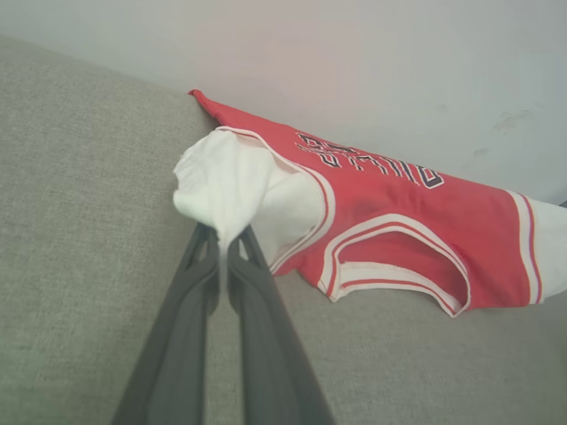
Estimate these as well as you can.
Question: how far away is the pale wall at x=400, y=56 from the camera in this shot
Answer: roughly 563 mm

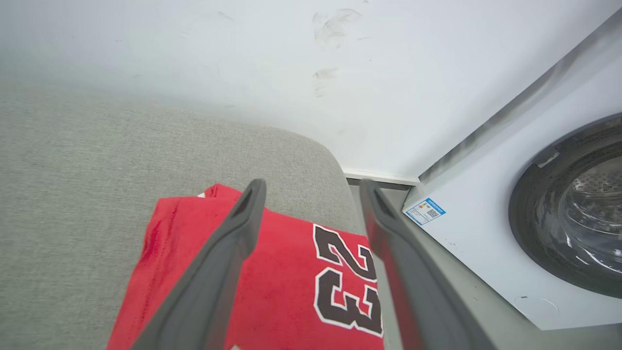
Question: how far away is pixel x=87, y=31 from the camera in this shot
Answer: roughly 360 mm

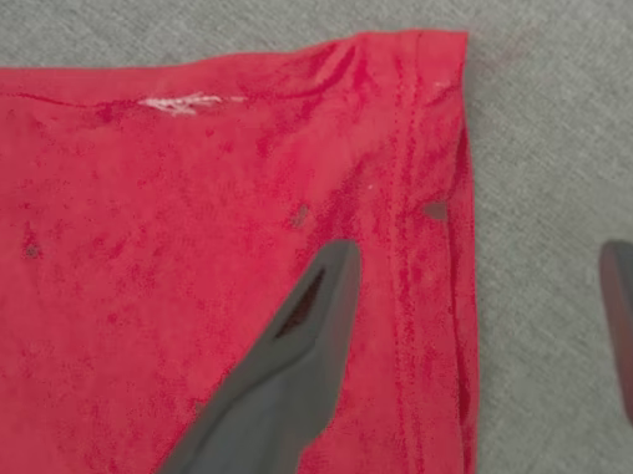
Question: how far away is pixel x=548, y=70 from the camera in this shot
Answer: roughly 173 mm

